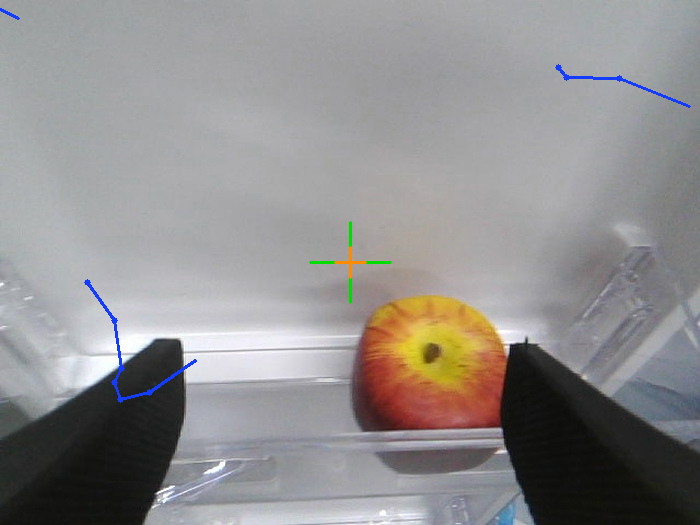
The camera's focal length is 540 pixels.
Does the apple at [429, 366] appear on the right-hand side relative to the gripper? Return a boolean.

true

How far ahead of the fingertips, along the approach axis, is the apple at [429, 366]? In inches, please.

3.4

